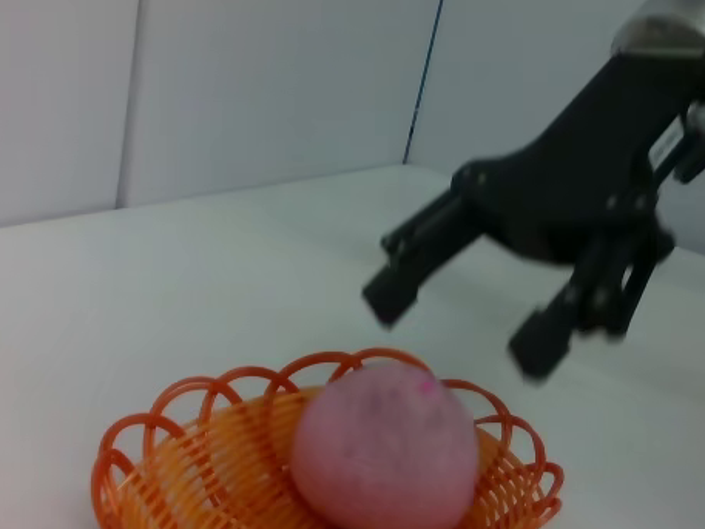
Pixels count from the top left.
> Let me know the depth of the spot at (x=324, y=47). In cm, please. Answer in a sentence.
The depth is 73.8 cm.
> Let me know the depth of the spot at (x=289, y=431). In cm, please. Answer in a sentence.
The depth is 34.6 cm.
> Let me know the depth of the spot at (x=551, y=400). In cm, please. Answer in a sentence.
The depth is 46.2 cm.
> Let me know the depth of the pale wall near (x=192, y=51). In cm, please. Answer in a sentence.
The depth is 61.4 cm.
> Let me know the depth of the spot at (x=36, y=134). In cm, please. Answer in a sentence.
The depth is 53.1 cm.
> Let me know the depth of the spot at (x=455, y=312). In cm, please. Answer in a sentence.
The depth is 55.4 cm.
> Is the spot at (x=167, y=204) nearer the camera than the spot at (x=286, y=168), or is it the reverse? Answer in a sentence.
The closer one is the spot at (x=167, y=204).
